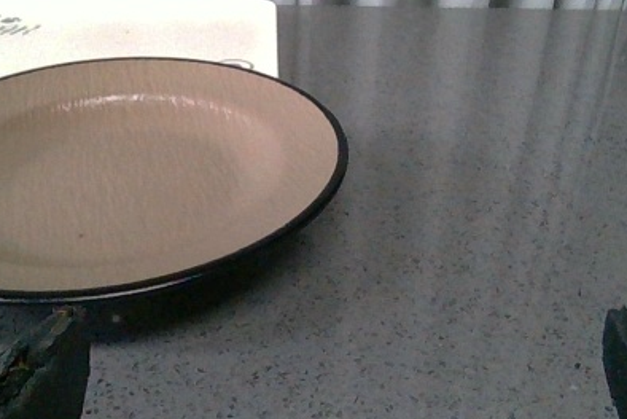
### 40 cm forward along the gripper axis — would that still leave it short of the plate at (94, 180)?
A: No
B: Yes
A

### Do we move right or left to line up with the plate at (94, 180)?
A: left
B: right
A

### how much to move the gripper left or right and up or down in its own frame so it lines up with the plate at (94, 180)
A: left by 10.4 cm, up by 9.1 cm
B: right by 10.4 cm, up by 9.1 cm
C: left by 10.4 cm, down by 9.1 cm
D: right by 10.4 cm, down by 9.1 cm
C

